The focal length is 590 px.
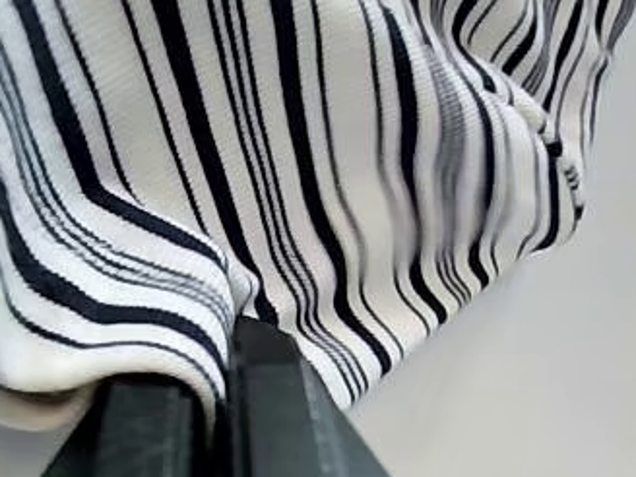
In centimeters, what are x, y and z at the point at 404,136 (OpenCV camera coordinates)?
(1.7, -2.0, 12.5)

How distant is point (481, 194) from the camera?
0.471 ft

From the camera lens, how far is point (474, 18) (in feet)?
0.485

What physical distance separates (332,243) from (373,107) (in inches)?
1.06

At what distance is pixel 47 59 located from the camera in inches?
2.91

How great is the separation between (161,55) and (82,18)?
14 mm

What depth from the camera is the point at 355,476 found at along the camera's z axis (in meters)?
0.061

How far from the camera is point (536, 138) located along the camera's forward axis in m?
0.156

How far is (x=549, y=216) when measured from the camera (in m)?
0.167

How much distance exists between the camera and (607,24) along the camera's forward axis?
187 millimetres

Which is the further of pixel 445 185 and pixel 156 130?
pixel 445 185

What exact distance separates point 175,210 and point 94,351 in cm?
3.4

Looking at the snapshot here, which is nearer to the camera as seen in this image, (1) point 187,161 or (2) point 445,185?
(1) point 187,161

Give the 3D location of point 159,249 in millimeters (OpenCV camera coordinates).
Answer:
(-24, 2, 87)

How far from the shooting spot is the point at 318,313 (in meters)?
0.121

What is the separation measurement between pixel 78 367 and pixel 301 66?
0.209 ft

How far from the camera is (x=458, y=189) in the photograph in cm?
14.0

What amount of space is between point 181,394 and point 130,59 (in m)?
0.049

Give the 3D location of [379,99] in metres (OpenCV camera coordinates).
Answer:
(0.011, -0.026, 0.117)
